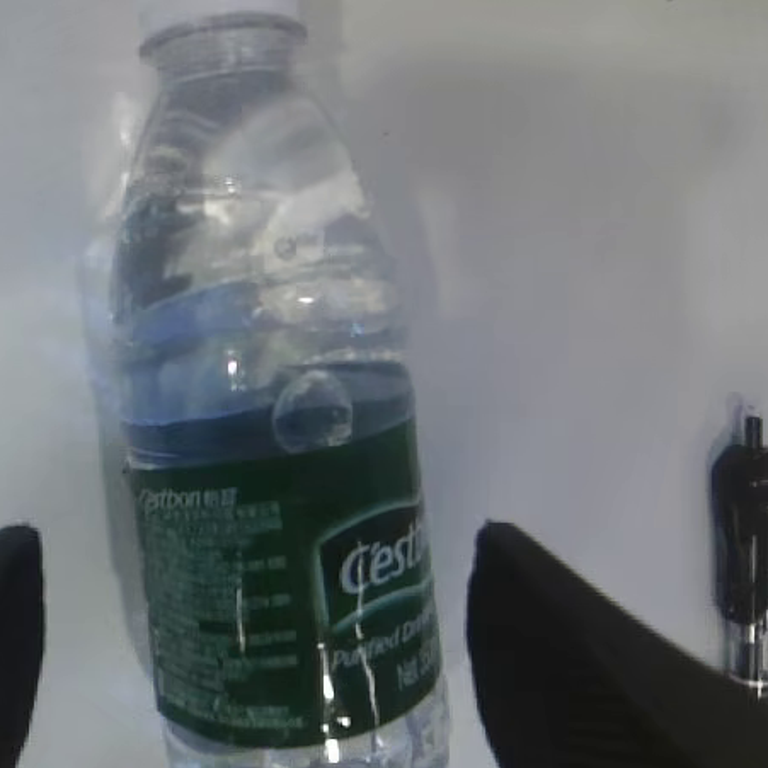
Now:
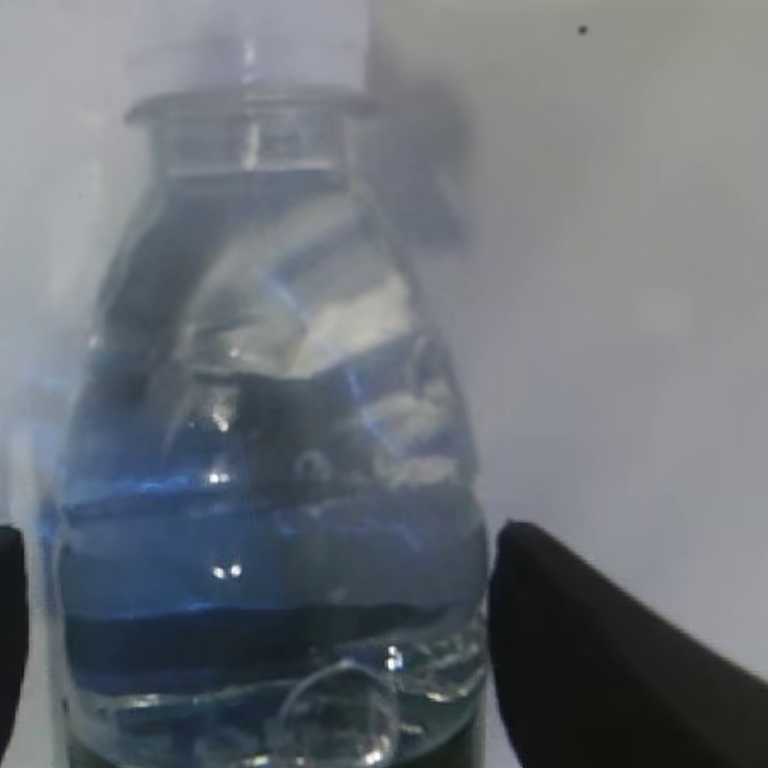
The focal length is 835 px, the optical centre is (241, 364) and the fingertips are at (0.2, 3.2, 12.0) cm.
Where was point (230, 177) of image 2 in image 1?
[212, 77]
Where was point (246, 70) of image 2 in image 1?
[220, 6]
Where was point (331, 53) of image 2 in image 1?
out of view
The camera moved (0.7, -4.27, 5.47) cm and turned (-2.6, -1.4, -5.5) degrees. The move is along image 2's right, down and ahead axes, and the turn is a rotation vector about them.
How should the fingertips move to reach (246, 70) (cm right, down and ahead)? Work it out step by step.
Match in image 1: (220, 6)
Lens distortion: small
Corrected for the turn = (220, 6) rotated by (2.6, 1.4, 5.5) degrees = (277, -39)
Disparity in y = -39 − 70 = -109 px
Pixels from centre = -39 − 364 = -403 px
Depth = (focal length × move down − pixels from centre × move ahead) ÷ disparity = (835 × (-4.27) − (-403) × 5.47) ÷ (-109) = (-3565.45 − (-2204.41)) ÷ (-109) = -1361.04 ÷ (-109) = 12.5 cm
Right of the camera = (x − centre x) × depth ÷ focal length = (246 − 241) × 12.5 ÷ 835 = 0.1 cm
Down from the camera = (y − centre y) × depth ÷ focal length = (70 − 364) × 12.5 ÷ 835 = -4.4 cm
From the fingertips = (right, down, depth) − fingertips = (0.1, -4.4, 12.5) − (0.2, 3.2, 12.0) = (-0.1, -7.6, 0.5) cm
If I closed now, would that point be between the fingertips? no
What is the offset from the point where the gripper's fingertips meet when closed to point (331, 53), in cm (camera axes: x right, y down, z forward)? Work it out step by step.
Match in image 1: out of view, so can't triangulate
Estimated depth ≈ 13.5 cm
Right of the camera = (x − centre x) × depth ÷ focal length = (331 − 241) × 13.5 ÷ 835 = 1.5 cm
Down from the camera = (y − centre y) × depth ÷ focal length = (53 − 364) × 13.5 ÷ 835 = -5.0 cm
From the fingertips = (right, down, depth) − fingertips = (1.5, -5.0, 13.5) − (0.2, 3.2, 12.0) = (1.3, -8.2, 1.5) cm
If I closed now, would that point be between the fingertips? no
